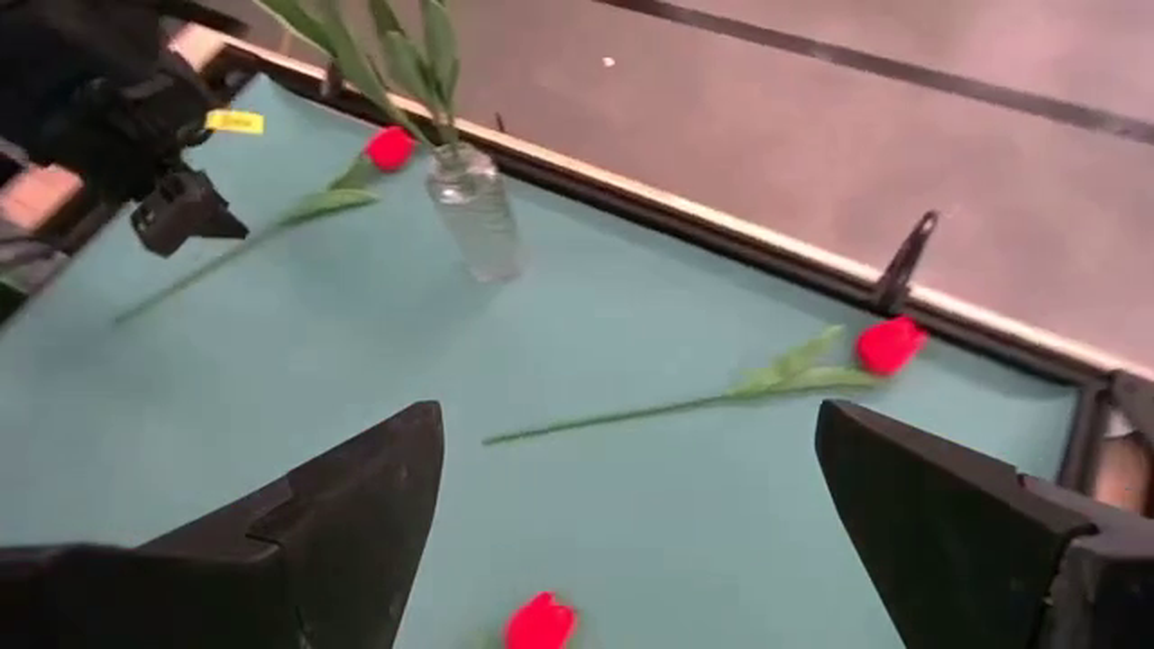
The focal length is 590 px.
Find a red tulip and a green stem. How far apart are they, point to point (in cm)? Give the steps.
Red tulip: pixel (891, 341), depth ≈ 43.1 cm
Green stem: pixel (691, 404), depth ≈ 45.5 cm
Difference in the image plane ≈ 15.3 cm
Depth difference = 45.5 − 43.1 = 2.4 cm
Total distance = √(difference in the image plane² + depth difference²) = √(15.3² + 2.4²) = 15.5 cm
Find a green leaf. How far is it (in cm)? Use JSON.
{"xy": [442, 56], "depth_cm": 31.8}
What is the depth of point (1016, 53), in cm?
174.0
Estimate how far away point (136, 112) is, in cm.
37.9
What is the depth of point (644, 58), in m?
1.901
